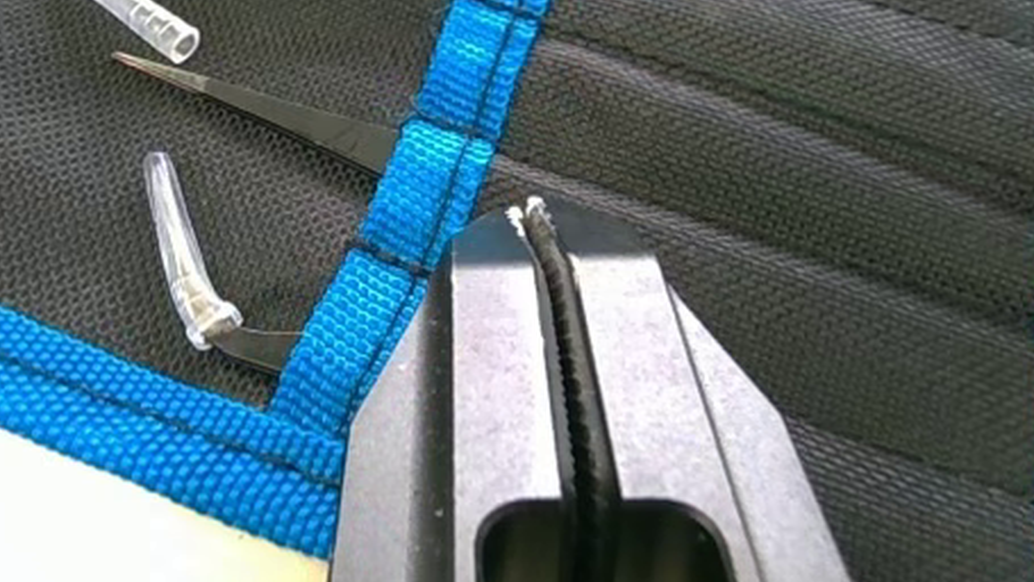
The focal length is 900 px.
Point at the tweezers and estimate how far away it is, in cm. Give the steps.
Pixel: (362, 142)
Edges: (126, 65), (389, 152)
Span in the image = sqrt((389 - 126)^2 + (152 - 65)^2) = 277 px
True span: about 3.9 cm
Distance = focal length * true span / span in the image = 900 * 3.9 / 277 = 12.7 cm
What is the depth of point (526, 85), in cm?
11.9
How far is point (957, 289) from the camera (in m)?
0.110
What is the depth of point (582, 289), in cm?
7.4
